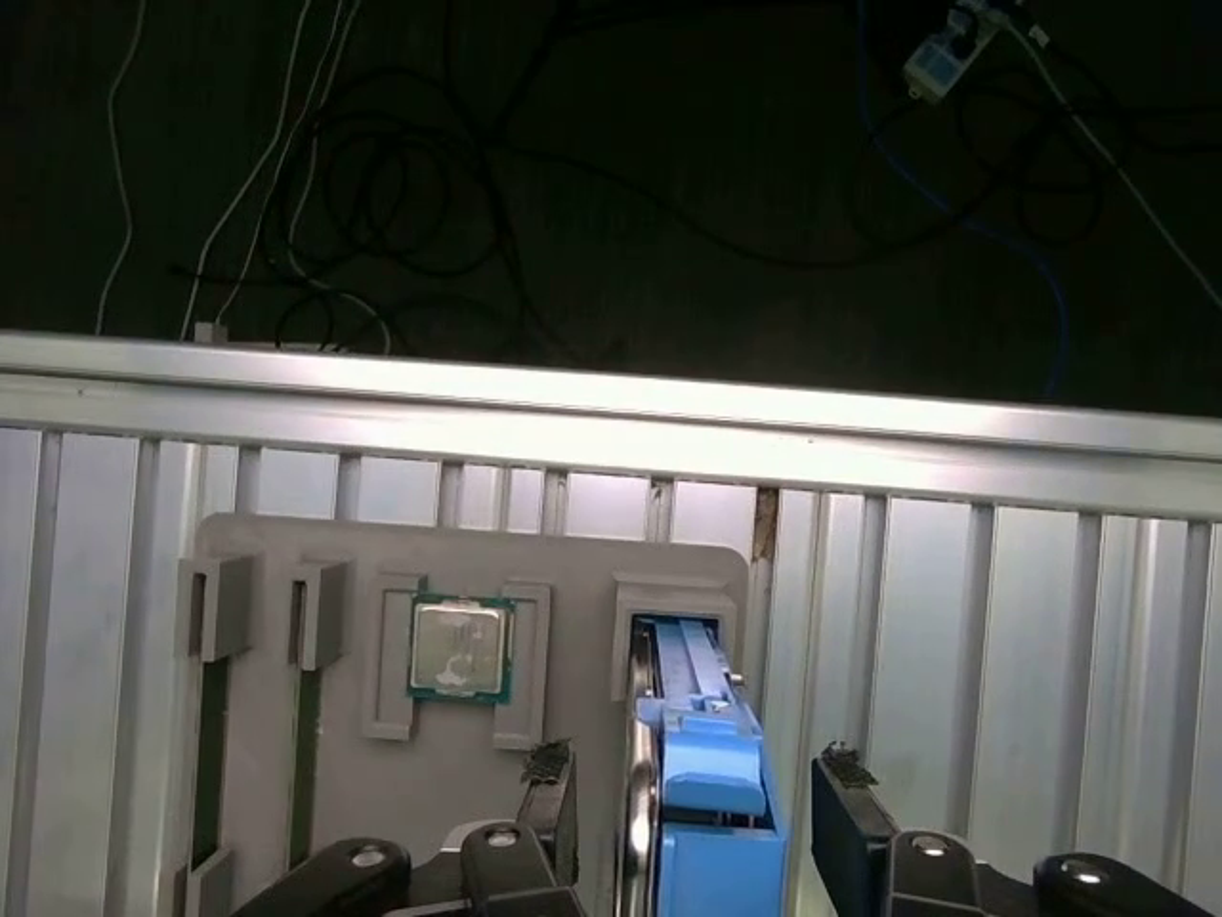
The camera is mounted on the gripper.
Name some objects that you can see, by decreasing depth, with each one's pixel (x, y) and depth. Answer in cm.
1. white power strip: [932, 69], 108.6 cm
2. black cable: [965, 44], 107.9 cm
3. gray plastic board: [325, 736], 28.0 cm
4. green computer processor chip: [461, 648], 26.5 cm
5. blue plastic device: [722, 853], 12.4 cm

